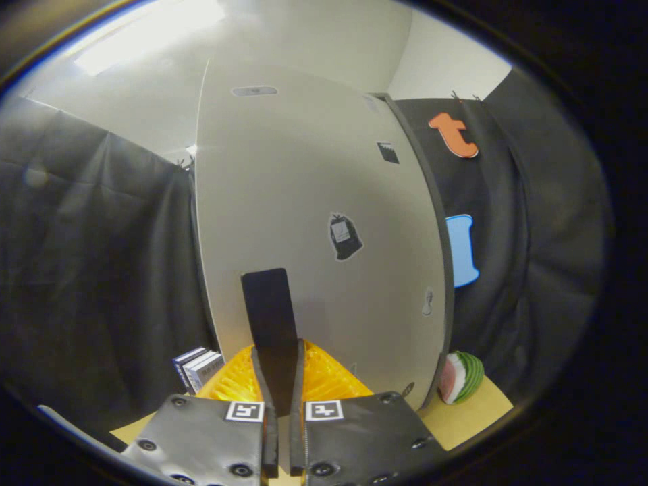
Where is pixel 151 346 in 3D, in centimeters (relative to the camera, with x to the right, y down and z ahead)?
(-59.3, 42.5, 52.0)

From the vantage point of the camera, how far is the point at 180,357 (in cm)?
47.2

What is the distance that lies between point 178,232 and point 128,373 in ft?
2.40

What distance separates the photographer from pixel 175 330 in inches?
26.14

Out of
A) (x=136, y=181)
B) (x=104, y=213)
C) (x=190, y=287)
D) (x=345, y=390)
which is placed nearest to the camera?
(x=345, y=390)

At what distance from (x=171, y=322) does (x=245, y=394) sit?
0.85m

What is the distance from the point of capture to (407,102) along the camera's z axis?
77.8cm

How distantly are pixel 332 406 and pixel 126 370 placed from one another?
815 millimetres

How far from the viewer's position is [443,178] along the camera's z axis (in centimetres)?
75.5

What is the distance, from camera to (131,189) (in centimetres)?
58.0

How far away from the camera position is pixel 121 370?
13.84 inches

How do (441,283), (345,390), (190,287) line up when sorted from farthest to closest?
(190,287)
(441,283)
(345,390)

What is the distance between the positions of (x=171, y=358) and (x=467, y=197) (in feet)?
4.43

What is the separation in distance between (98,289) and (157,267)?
0.29m

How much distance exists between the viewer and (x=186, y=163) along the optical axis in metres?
1.07

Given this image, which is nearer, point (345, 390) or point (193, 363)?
point (345, 390)

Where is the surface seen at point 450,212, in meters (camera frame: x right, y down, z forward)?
(0.497, -0.138, 0.753)

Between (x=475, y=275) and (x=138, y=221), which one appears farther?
(x=475, y=275)

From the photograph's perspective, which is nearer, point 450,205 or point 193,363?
point 193,363

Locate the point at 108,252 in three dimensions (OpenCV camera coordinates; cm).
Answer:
(-67.0, 2.7, 44.8)

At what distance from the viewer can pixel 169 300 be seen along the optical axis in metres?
0.68

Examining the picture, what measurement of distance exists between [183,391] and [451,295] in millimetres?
969

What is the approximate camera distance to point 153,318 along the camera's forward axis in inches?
22.68
